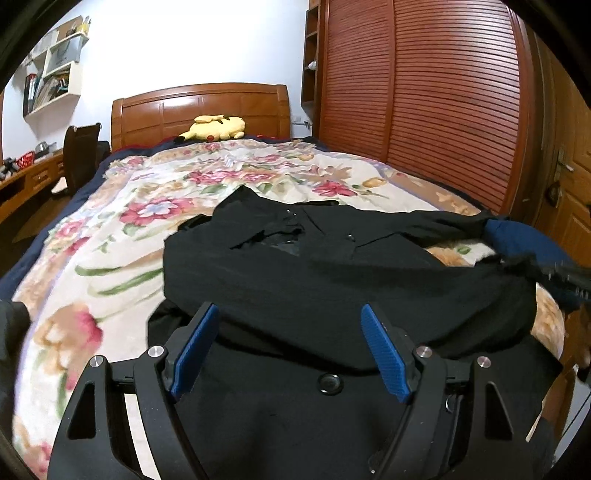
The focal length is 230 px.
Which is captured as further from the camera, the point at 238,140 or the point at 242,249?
the point at 238,140

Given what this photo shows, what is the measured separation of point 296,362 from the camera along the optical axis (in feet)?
0.658

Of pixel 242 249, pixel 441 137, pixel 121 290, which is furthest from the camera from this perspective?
pixel 441 137

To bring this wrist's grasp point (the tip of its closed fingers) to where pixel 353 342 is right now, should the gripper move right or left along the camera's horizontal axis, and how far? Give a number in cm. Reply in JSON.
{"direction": "right", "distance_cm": 6.3}

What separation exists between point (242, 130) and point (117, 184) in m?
0.929

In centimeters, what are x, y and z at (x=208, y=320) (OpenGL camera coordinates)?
(-3.7, -3.3, -9.6)

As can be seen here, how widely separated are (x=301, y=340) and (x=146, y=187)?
29.85 inches

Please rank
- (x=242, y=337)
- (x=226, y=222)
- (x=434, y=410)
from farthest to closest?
(x=226, y=222)
(x=242, y=337)
(x=434, y=410)

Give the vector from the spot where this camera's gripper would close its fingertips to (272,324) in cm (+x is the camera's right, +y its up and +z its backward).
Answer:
(-1.6, -4.1, -8.5)

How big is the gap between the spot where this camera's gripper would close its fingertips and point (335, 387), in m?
0.110

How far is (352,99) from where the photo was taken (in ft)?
3.652

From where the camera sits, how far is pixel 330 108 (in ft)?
4.348

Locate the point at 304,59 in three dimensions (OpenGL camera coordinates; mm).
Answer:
(129, 1656, -1482)

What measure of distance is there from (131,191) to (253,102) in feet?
4.281

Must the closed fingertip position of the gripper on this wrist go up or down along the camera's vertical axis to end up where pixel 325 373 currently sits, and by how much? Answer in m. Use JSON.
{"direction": "down", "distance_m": 0.084}

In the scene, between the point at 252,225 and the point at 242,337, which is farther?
the point at 252,225

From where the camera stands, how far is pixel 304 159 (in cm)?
103.4

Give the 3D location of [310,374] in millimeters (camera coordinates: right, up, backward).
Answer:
(20, -119, -190)

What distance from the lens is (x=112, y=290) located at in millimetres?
262

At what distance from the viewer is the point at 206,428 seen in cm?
13.0

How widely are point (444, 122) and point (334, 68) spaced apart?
0.921m

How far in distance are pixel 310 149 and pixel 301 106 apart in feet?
2.611

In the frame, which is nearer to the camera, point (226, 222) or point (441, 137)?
point (226, 222)

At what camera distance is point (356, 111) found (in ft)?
3.660

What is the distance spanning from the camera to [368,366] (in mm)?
185

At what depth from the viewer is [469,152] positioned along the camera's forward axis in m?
0.604

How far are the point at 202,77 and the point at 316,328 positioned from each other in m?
1.896
